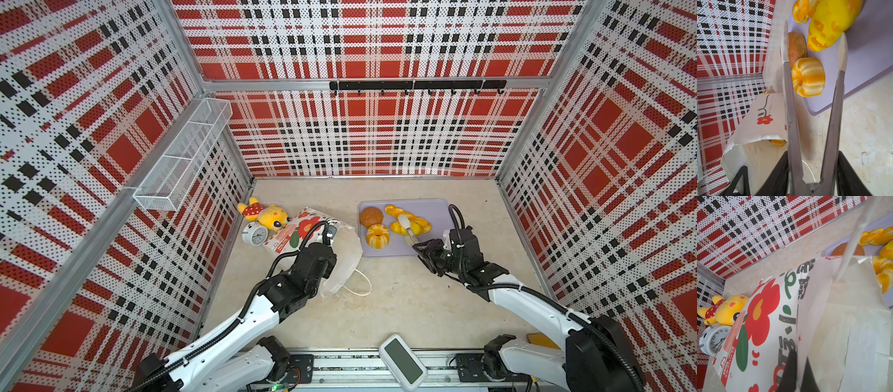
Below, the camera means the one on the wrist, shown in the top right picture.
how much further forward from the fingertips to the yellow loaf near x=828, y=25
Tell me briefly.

Roughly 12.4 centimetres ahead of the tips.

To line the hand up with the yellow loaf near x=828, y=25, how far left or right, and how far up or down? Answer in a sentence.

The offset is 2.8 centimetres right and 10.1 centimetres up.

